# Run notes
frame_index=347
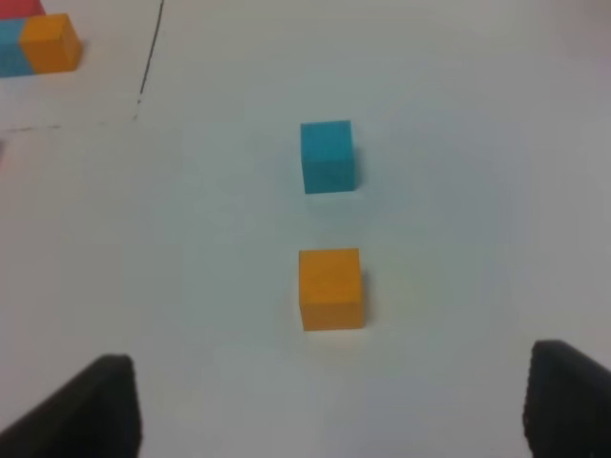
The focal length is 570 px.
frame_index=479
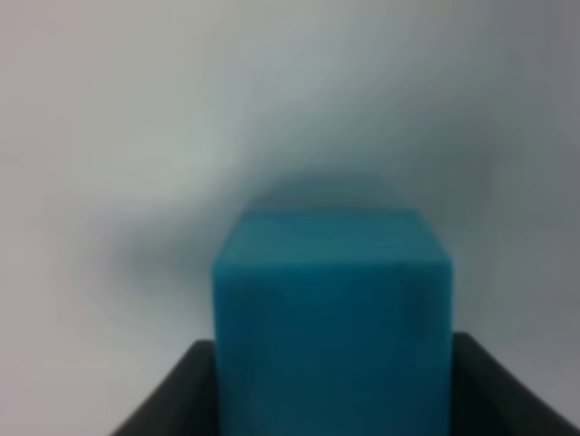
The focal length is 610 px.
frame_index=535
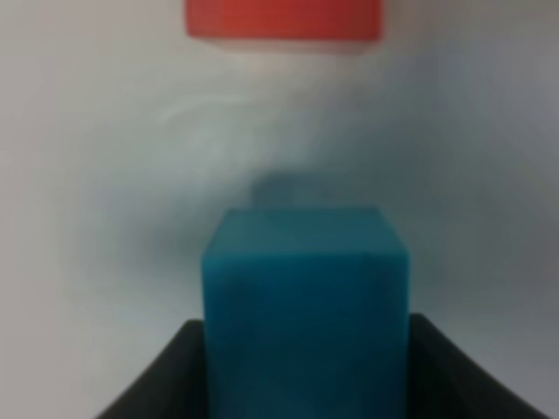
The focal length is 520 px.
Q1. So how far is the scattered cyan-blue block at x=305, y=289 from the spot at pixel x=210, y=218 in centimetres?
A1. 6.4

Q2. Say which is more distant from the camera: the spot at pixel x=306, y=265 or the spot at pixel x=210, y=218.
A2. spot at pixel x=210, y=218

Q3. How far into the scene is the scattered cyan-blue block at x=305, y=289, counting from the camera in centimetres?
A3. 10.1

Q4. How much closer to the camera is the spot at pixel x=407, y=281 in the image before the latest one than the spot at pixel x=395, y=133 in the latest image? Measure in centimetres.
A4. 4.7

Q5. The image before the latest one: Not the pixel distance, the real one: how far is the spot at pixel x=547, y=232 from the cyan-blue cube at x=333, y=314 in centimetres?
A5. 6.7

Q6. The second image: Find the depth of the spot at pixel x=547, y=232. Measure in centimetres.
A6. 14.3

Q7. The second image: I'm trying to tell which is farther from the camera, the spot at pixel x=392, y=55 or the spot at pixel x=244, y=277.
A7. spot at pixel x=392, y=55

